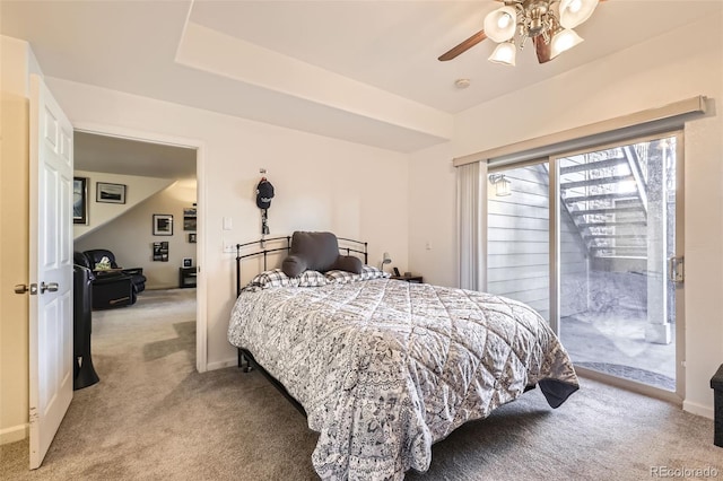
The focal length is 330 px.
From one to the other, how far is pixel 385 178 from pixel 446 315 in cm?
277

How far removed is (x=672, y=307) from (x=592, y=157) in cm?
138

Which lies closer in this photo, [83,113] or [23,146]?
[23,146]

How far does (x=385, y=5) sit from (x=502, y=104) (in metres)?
1.84

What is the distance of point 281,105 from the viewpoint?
3.02 meters

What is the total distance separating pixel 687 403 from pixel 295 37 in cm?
385

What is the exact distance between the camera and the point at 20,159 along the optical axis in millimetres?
2055

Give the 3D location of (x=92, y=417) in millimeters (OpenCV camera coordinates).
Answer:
(-1827, 1199, 2268)

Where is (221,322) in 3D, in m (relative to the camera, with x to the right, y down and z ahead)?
(-1.35, 0.79, 3.23)

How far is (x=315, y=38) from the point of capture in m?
2.52

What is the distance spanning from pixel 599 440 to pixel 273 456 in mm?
1885

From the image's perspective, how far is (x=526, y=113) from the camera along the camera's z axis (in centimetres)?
326

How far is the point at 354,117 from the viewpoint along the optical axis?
330 cm

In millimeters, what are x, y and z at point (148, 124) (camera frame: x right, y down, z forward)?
(-1845, -1003, 2898)

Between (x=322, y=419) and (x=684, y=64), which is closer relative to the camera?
(x=322, y=419)

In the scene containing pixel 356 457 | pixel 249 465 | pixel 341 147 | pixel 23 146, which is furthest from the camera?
pixel 341 147

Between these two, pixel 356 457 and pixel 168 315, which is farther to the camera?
pixel 168 315

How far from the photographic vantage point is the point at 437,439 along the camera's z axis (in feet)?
5.00

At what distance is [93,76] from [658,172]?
14.5 feet

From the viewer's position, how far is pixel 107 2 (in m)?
1.79

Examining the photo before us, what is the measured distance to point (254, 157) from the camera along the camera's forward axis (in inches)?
135

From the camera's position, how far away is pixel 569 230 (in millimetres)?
3201

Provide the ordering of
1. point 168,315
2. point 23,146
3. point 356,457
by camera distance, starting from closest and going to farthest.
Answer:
point 356,457, point 23,146, point 168,315
